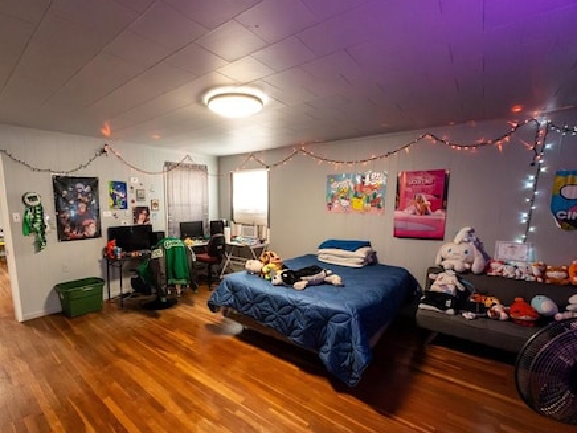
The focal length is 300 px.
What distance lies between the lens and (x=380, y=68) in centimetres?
213

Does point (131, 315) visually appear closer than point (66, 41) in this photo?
No

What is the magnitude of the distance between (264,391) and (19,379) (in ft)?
6.74

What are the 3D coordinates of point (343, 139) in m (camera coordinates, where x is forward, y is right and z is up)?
(4.31, 0.67, 1.01)

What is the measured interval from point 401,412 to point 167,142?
4.10m

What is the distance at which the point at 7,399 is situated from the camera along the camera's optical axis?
1793 mm

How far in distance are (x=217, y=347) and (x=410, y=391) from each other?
5.59ft

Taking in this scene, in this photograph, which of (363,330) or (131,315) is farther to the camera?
(131,315)

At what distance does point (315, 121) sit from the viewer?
3340mm

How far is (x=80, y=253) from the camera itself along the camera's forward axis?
3593 mm

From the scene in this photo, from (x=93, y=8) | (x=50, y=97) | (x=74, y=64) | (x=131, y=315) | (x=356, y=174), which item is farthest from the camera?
(x=356, y=174)

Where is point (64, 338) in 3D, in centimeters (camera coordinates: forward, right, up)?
(271, -242, -132)

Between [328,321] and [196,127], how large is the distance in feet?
8.41

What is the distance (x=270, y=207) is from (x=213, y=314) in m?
2.11

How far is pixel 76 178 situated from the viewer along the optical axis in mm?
3530

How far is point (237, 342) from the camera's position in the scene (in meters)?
2.93

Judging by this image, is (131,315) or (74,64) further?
(131,315)

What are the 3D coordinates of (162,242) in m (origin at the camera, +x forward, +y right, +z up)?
(3.74, -1.74, -0.37)

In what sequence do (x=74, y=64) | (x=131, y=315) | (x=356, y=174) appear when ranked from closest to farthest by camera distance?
(x=74, y=64), (x=131, y=315), (x=356, y=174)

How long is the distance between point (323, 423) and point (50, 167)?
13.2ft

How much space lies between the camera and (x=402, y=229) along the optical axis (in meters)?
3.96

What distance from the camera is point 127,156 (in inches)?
163

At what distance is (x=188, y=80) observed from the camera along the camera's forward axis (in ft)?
6.88
